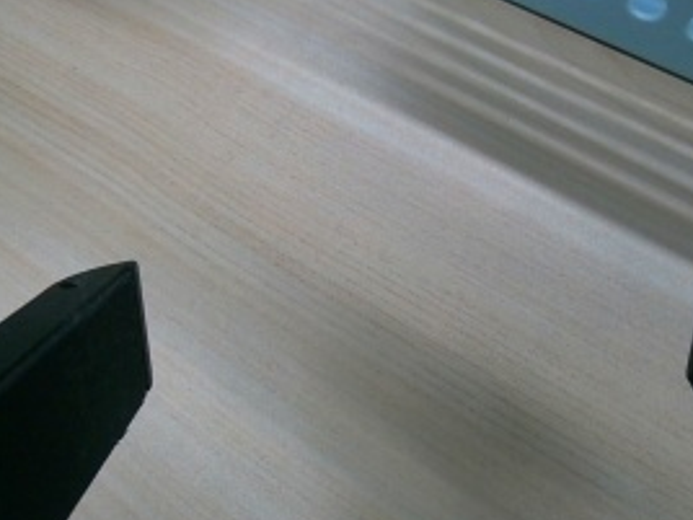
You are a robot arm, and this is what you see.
Give me the range from the camera to pixel (502, 241). Answer in centimetres. Number only.
Answer: 14.6
Estimate depth: pixel (596, 430). Answer in centimetres. Number only.
Answer: 13.2
the depth at pixel (634, 345)? Answer in centimetres. Number only.
Answer: 13.5
how far away is pixel (407, 143) from the camera in this shot
Answer in centimetres. Number only.
Answer: 15.6
Which of these is closer to the viewer: pixel (42, 71) or pixel (528, 397)?
Answer: pixel (528, 397)
depth of pixel (588, 311)
Answer in centimetres. Number only.
Answer: 13.8
Could you tell me how far apart pixel (502, 241) and pixel (596, 430) really are? Answer in centimetres. Number only.
Answer: 5.1
